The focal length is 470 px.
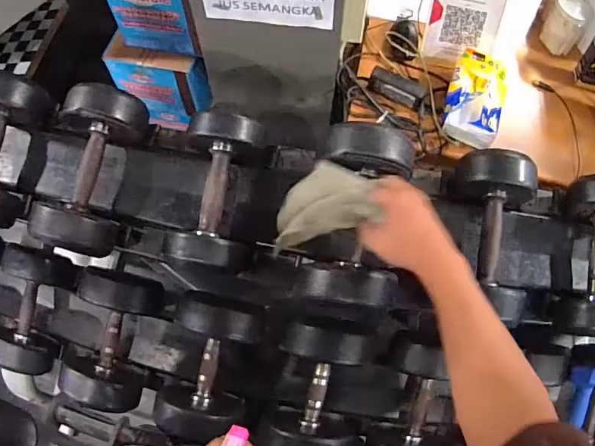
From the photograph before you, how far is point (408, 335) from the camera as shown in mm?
912

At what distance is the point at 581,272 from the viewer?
690 millimetres

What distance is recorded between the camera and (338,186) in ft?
1.898

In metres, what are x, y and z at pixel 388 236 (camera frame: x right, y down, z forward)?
(0.102, 0.017, 0.520)

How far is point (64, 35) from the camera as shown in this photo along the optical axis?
1.663 m

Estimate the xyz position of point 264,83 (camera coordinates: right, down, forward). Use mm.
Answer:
(-64, -281, 912)

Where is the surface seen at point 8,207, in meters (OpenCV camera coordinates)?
(-0.503, -0.013, 0.710)

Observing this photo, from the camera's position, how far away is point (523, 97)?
0.900 m

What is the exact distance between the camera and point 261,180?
0.739m

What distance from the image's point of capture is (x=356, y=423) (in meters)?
0.960

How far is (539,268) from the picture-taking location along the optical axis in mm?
707

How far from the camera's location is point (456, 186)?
71.7 cm
